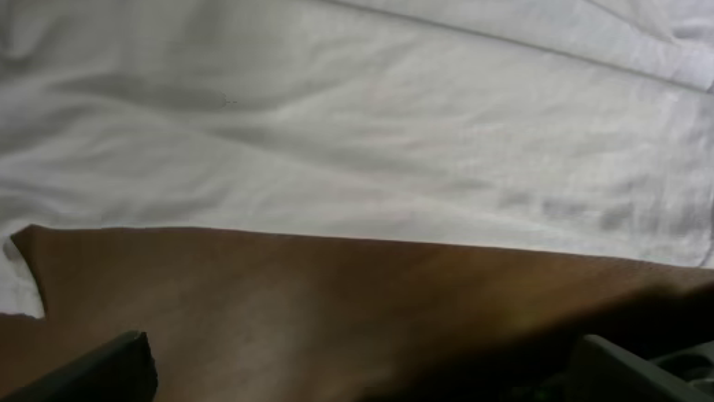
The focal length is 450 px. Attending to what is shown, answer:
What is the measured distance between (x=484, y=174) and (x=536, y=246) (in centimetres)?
5.2

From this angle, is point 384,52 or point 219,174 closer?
point 384,52

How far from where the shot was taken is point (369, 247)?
10.10 inches

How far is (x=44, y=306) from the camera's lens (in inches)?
12.57

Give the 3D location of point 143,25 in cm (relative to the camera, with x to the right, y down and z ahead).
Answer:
(-10.5, -8.6, 21.6)

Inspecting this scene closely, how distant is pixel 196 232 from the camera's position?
269mm

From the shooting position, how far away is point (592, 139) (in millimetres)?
210

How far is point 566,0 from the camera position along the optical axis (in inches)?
7.34

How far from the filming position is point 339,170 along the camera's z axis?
0.24m

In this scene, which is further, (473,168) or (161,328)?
(161,328)

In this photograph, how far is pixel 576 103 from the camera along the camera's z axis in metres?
0.20

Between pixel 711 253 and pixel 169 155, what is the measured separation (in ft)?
0.96

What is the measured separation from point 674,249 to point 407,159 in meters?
0.15

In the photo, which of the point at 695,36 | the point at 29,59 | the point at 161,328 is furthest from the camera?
the point at 161,328

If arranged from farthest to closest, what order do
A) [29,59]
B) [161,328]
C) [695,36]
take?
[161,328] > [29,59] > [695,36]

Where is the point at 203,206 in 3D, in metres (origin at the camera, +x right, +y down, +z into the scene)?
(-0.089, 0.003, 0.259)

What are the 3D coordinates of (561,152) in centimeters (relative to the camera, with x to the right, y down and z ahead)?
(10.0, -2.3, 21.5)

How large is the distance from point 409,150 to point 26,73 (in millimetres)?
209

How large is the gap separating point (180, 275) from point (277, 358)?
87 millimetres

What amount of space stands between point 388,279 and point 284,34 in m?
0.15

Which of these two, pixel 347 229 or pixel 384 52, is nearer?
pixel 384 52

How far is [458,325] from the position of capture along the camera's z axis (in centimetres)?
27.2

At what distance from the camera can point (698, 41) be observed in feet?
0.61
